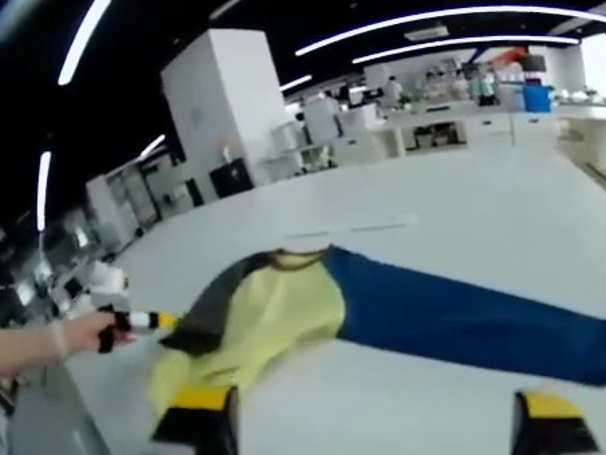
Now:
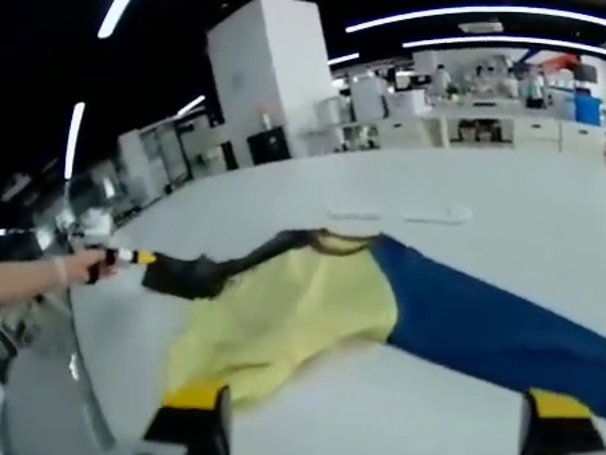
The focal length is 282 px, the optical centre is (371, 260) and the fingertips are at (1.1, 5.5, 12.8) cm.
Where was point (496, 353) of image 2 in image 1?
[442, 335]
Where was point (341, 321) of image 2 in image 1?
[298, 326]
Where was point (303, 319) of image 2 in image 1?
[265, 328]
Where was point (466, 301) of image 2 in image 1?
[409, 293]
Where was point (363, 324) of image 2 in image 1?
[316, 325]
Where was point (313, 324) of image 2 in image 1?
[274, 332]
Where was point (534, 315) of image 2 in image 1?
[473, 296]
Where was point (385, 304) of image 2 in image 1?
[335, 306]
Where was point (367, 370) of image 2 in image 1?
[323, 364]
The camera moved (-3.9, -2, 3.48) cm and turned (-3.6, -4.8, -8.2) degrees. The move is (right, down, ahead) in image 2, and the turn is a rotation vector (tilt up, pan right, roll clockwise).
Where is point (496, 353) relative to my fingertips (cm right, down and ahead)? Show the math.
Match in image 1: (442, 335)
Lens distortion: too large to triangulate
Depth ≈ 24.8 cm
Right of the camera ≈ 12.4 cm
Down from the camera ≈ 9.2 cm
Offset = (right, down, depth) − fingertips = (12.4, 9.2, 24.8) − (1.1, 5.5, 12.8) = (11.3, 3.7, 12.0) cm
Between the fingers? no
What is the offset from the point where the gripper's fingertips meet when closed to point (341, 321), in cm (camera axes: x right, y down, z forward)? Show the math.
Match in image 1: (298, 326)
Lens distortion: too large to triangulate
Depth ≈ 31.6 cm
Right of the camera ≈ -3.4 cm
Down from the camera ≈ 7.0 cm
Offset = (right, down, depth) − fingertips = (-3.4, 7.0, 31.6) − (1.1, 5.5, 12.8) = (-4.5, 1.5, 18.8) cm
Between the fingers? no
